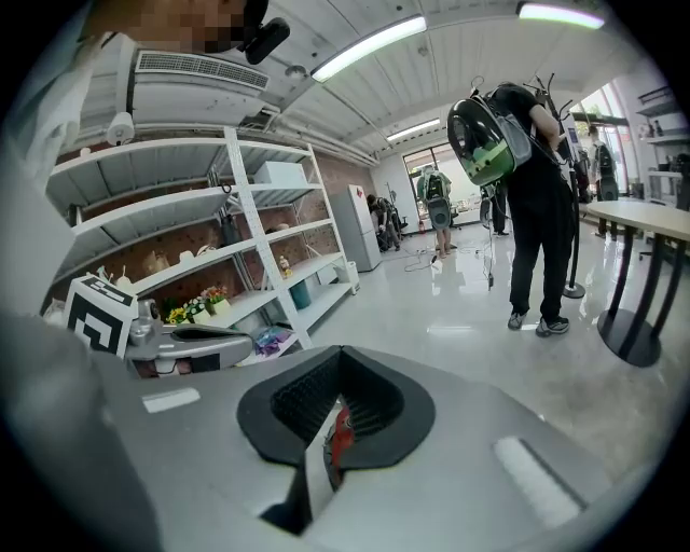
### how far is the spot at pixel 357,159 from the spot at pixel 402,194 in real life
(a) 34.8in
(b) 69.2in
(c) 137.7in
b

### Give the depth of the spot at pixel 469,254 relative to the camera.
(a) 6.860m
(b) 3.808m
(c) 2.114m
c

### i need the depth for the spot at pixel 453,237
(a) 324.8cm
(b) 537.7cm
a

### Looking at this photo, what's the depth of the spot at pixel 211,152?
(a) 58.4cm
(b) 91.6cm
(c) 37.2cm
b

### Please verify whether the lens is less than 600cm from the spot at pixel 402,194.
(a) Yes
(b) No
a

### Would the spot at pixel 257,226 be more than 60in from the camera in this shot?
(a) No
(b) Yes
a

